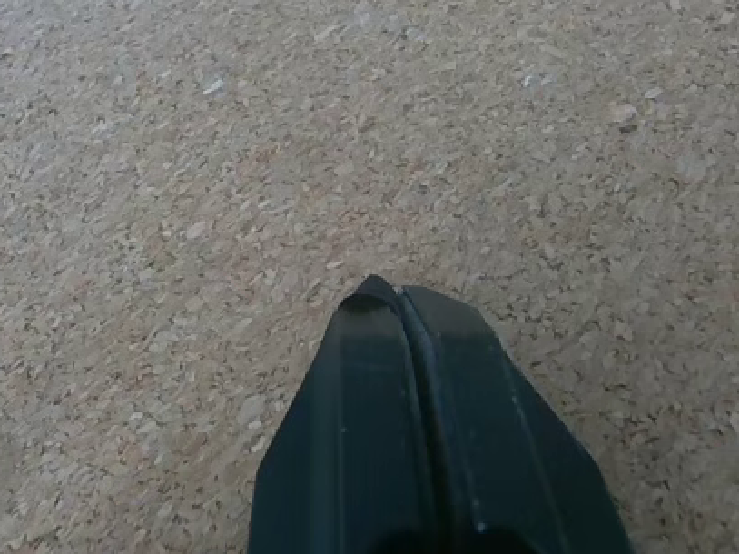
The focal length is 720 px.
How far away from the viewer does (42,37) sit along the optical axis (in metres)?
0.159

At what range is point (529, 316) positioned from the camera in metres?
0.103

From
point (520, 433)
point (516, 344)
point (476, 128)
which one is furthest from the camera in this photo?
point (476, 128)

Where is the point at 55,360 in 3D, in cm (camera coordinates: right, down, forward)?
(-4.9, 1.3, 11.1)

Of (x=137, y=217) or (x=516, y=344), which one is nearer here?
(x=516, y=344)

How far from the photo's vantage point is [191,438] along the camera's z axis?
3.96 inches

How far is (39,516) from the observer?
3.85 inches

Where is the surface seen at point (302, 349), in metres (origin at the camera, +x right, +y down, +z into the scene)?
(-0.010, 0.011, 0.106)

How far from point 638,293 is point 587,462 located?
0.123 ft

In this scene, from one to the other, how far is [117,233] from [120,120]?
0.095ft

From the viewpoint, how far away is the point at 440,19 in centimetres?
14.0

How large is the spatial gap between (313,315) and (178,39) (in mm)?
78

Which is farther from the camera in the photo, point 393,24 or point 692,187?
point 393,24

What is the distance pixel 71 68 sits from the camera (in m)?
0.151

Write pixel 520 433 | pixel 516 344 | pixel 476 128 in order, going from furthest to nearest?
1. pixel 476 128
2. pixel 516 344
3. pixel 520 433

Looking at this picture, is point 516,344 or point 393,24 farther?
point 393,24

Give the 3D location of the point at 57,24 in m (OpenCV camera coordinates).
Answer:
(-0.073, -0.059, 0.161)

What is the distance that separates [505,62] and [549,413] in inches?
2.97

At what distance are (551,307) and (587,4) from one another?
0.067m

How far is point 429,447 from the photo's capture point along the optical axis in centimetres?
7.0

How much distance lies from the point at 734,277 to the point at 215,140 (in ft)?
0.291

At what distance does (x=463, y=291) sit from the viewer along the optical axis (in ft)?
0.351

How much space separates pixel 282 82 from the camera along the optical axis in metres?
0.138
